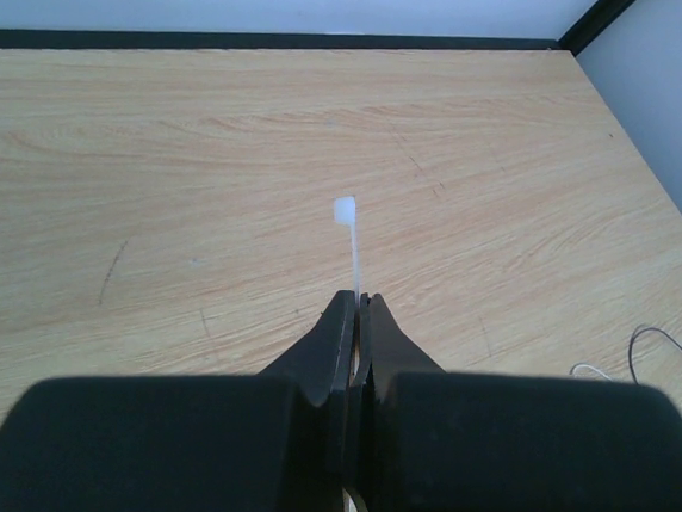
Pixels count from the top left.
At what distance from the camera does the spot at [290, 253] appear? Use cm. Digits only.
33
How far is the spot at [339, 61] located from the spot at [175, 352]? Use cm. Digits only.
30
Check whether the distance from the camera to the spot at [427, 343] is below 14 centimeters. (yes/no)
No
